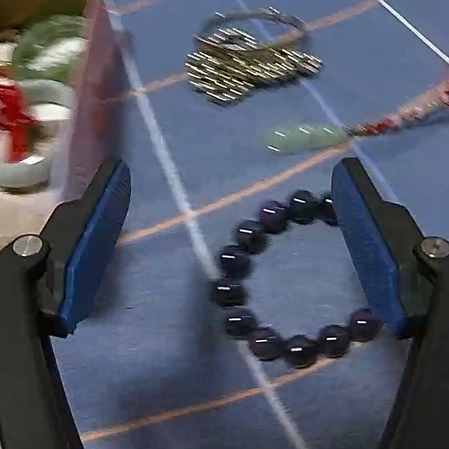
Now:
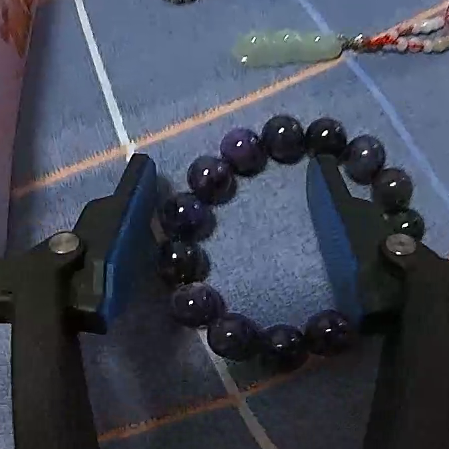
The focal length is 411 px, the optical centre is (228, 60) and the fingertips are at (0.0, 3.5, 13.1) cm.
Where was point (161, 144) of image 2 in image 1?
[215, 212]
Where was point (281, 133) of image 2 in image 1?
[301, 203]
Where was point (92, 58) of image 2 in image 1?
[157, 148]
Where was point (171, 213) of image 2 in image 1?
[221, 258]
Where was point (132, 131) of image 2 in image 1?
[193, 203]
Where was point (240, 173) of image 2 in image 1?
[271, 232]
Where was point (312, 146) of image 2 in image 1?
[324, 212]
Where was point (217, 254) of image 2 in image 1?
[255, 287]
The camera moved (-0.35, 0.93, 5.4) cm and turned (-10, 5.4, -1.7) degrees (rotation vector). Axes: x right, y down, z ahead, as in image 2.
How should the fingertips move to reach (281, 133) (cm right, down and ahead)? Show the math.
Same point in image 1: (301, 203)
Lens distortion: too large to triangulate
Estimated depth ≈ 13.0 cm
Right of the camera = (x - centre x) * depth / focal length = (281 - 228) * 13.0 / 411 = 1.7 cm
Down from the camera = (y - centre y) * depth / focal length = (133 - 60) * 13.0 / 411 = 2.3 cm
Offset = (right, down, depth) - fingertips = (1.7, 2.3, 13.0) - (0.0, 3.5, 13.1) = (1.7, -1.2, -0.1) cm
Between the fingers? maybe
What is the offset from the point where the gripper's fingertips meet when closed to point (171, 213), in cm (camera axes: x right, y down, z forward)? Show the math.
Same point in image 1: (221, 258)
Lens distortion: too large to triangulate
Estimated depth ≈ 11.4 cm
Right of the camera ≈ -1.7 cm
Down from the camera ≈ 4.5 cm
Offset = (right, down, depth) - fingertips = (-1.7, 4.5, 11.4) - (0.0, 3.5, 13.1) = (-1.7, 1.0, -1.7) cm
Between the fingers? yes
